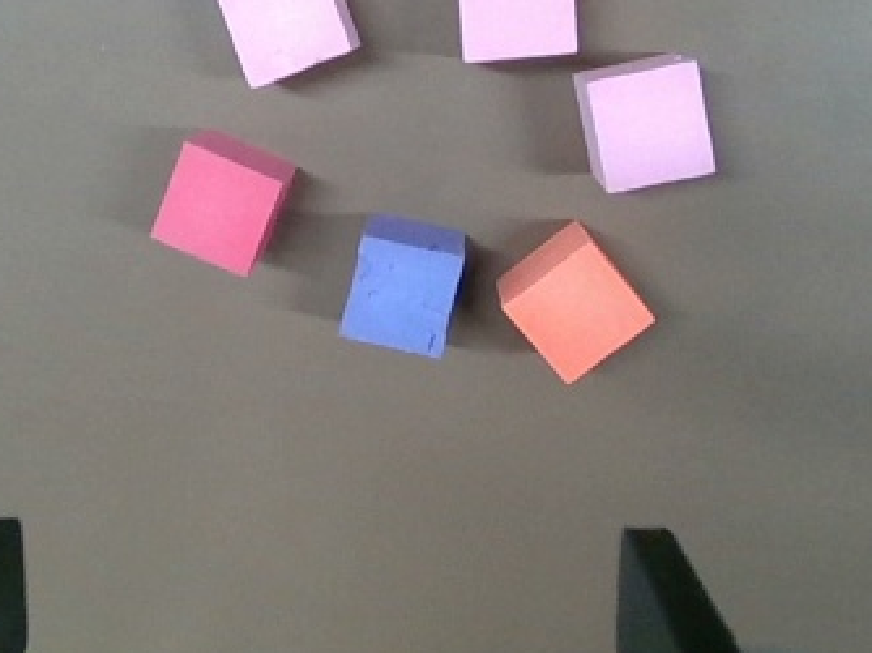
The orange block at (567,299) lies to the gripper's right.
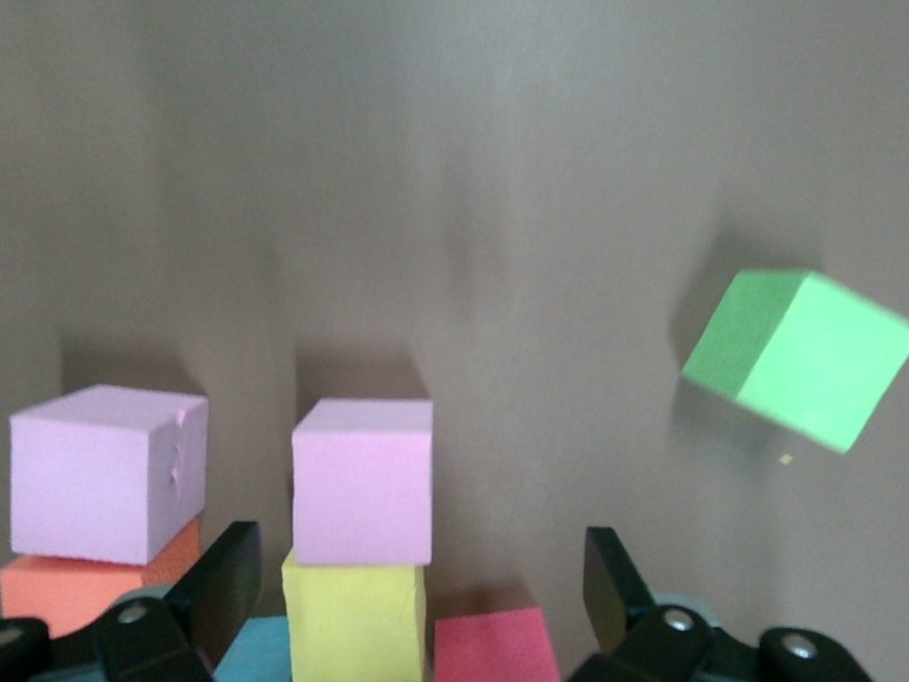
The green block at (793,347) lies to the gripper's right.
